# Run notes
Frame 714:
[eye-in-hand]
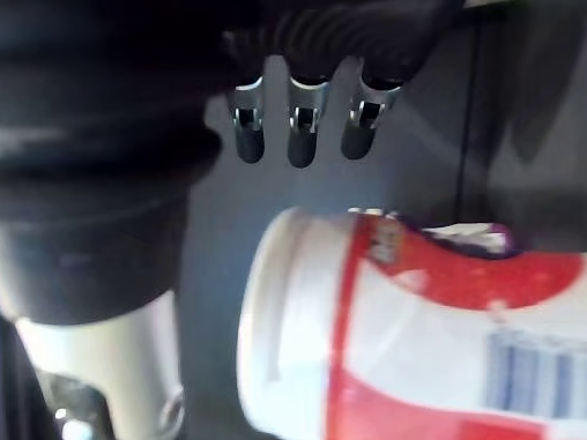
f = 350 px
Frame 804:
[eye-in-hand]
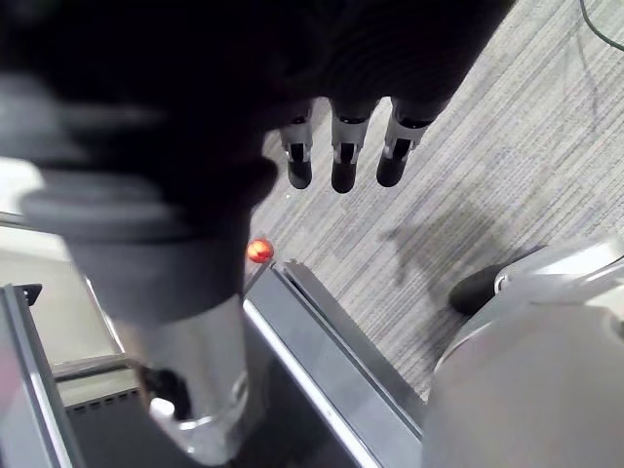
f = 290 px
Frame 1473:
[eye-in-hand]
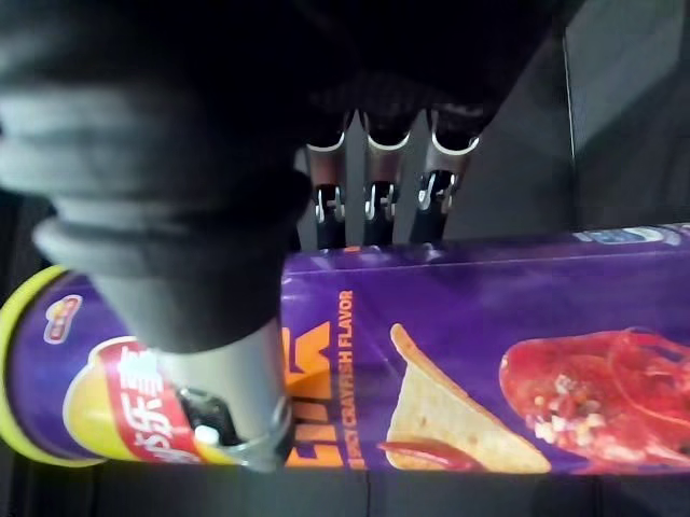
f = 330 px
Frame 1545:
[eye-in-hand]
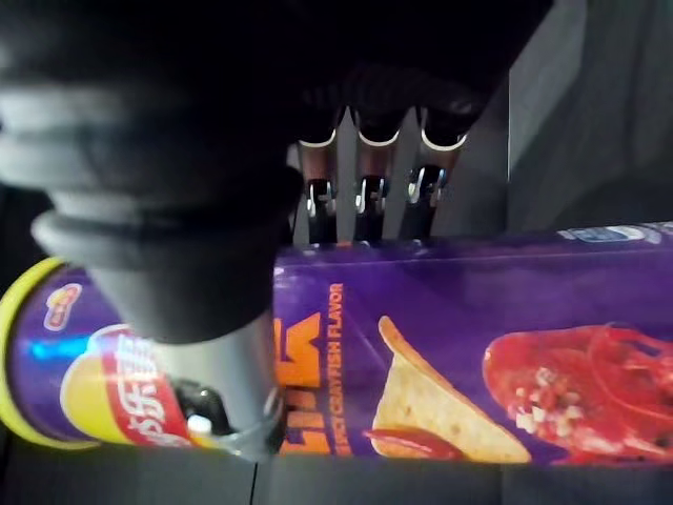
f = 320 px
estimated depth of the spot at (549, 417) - 8.2 cm
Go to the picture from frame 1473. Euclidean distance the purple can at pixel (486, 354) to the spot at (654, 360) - 3.9 cm
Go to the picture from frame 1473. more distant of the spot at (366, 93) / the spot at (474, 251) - the spot at (474, 251)
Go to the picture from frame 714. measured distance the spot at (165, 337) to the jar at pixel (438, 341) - 5.8 cm
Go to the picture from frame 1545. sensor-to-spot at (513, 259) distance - 9.2 cm
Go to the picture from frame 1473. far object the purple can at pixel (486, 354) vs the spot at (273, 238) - the purple can at pixel (486, 354)
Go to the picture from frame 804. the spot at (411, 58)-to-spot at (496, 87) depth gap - 48.5 cm
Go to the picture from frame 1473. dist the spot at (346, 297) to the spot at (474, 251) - 4.1 cm
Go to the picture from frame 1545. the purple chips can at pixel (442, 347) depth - 8.7 cm
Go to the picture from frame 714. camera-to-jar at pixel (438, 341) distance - 7.7 cm
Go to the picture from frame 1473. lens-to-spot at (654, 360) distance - 7.9 cm
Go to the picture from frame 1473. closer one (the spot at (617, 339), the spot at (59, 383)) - the spot at (617, 339)
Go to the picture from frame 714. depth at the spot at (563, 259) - 8.6 cm
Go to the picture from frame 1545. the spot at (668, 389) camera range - 7.6 cm
